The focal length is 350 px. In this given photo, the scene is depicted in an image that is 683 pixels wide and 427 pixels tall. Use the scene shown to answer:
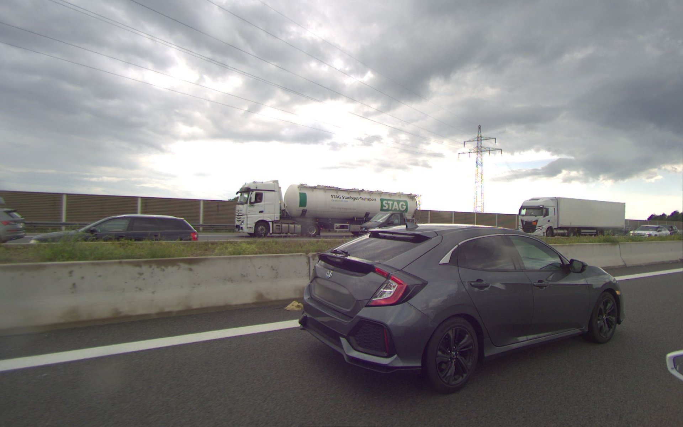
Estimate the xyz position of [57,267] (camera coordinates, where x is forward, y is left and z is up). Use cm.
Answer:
(463, 379, -65)

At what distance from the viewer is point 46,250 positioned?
6365mm

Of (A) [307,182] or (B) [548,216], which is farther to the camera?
(B) [548,216]

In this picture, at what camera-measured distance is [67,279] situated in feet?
15.3

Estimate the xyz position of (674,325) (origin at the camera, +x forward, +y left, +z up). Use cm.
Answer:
(517, -487, -155)

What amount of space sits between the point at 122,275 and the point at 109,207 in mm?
28614

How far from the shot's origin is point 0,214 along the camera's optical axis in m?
14.7

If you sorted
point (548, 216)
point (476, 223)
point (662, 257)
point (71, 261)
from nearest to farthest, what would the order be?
1. point (71, 261)
2. point (662, 257)
3. point (548, 216)
4. point (476, 223)

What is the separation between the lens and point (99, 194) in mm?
28279

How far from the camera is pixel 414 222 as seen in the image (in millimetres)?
21542

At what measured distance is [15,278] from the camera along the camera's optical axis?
4415 millimetres

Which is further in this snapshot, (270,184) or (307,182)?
(307,182)

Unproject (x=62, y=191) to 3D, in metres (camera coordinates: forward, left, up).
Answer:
(27.06, 21.77, 1.78)

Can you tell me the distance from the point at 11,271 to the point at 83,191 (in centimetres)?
2863

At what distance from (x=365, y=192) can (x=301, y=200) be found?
5.81 metres

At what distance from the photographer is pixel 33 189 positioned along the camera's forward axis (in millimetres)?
26004

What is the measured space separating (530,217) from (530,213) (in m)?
0.36

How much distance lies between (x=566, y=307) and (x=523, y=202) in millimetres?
33130

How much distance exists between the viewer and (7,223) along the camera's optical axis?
573 inches

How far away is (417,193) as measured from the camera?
31.7 meters

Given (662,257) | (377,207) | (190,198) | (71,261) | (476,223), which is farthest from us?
(476,223)

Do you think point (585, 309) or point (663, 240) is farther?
point (663, 240)

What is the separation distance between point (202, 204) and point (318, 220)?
1279cm
